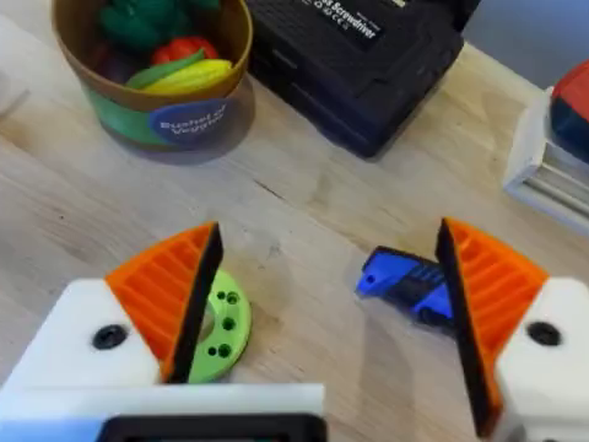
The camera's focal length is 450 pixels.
Measured from the camera, the stubby blue screwdriver at (408, 285) is 35 centimeters away.
Relative to the camera, pixel (21, 265) sits at a depth of 34 centimeters.
From where the picture was taken, pixel (167, 195) is about 38 centimeters away.
From the viewpoint of this photo, pixel (41, 183) is 37 centimeters away.
